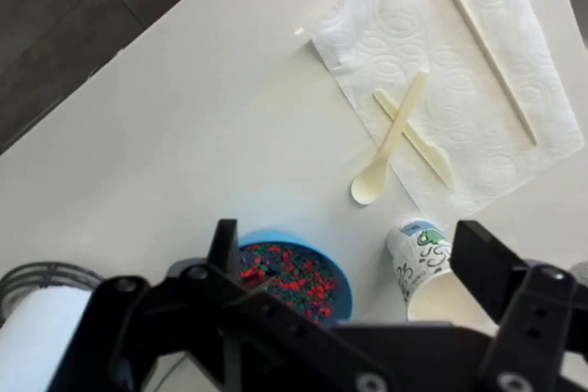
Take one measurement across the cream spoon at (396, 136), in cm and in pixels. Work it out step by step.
Physical size ≈ 13.1 cm
Edge pixels: (357, 203), (423, 92)
Apparent size = √((423 - 357)² + (203 - 92)²) = 129 px
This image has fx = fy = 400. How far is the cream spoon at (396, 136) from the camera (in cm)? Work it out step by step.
Depth = focal length · physical size / apparent size = 400 · 13.1 / 129 = 40.6 cm
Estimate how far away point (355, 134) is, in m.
0.407
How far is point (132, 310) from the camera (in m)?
0.097
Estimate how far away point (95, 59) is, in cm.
120.1
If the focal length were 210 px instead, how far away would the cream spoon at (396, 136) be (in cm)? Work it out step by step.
Depth = focal length · physical size / apparent size = 210 · 13.1 / 129 = 21.3 cm
